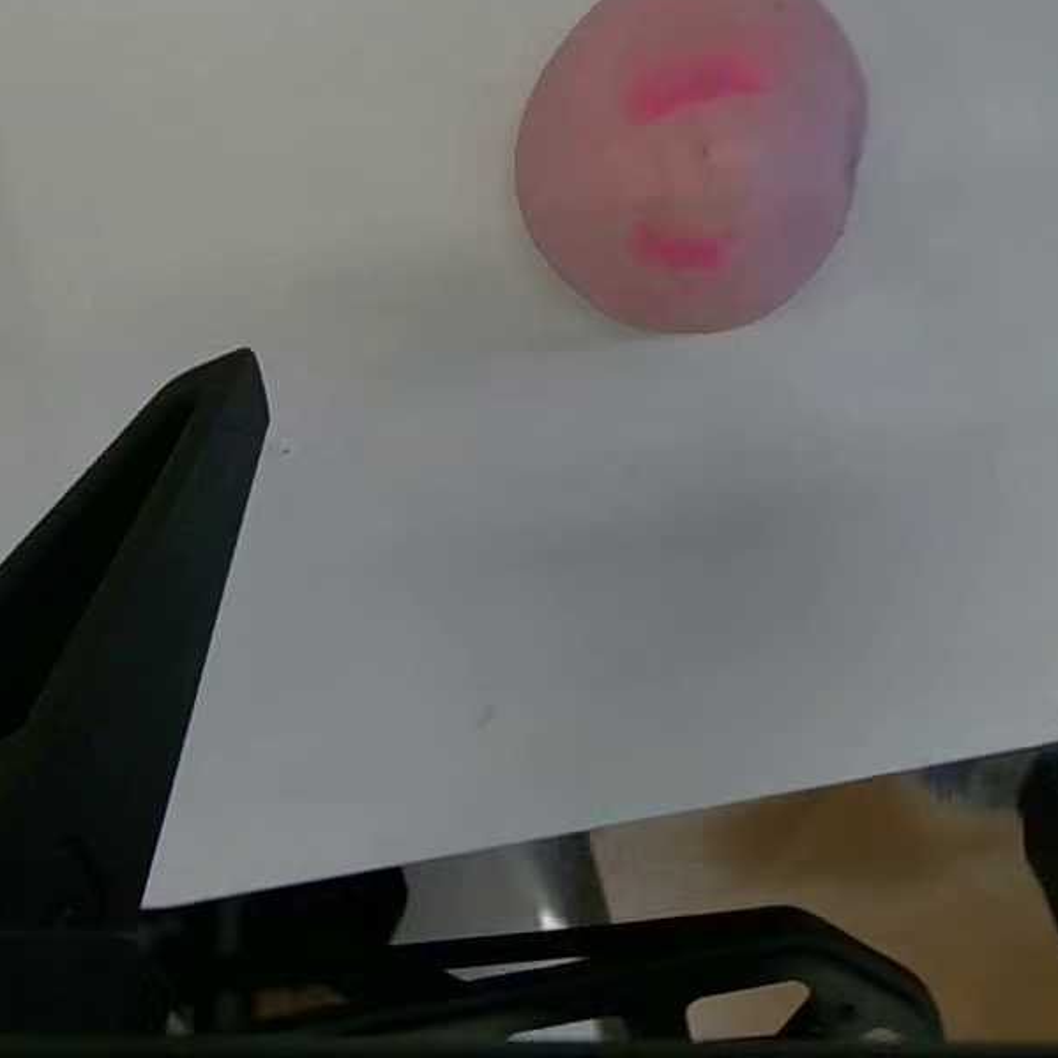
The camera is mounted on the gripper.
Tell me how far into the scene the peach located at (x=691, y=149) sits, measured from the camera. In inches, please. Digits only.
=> 7.6
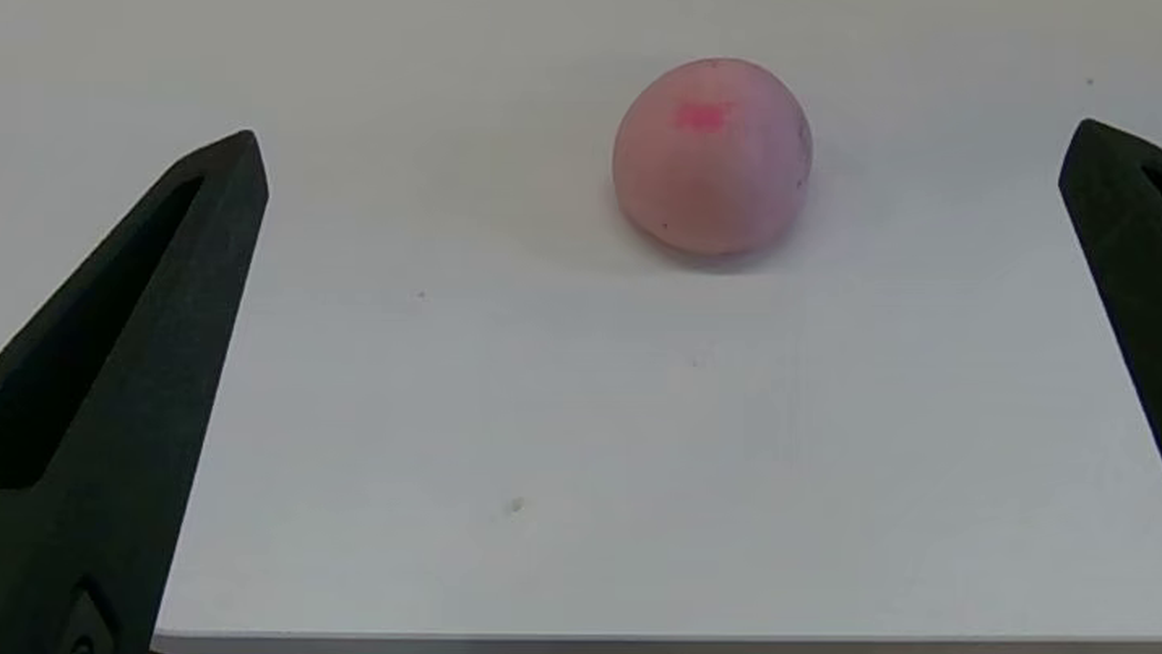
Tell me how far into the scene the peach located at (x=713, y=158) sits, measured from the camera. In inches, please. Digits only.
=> 11.2
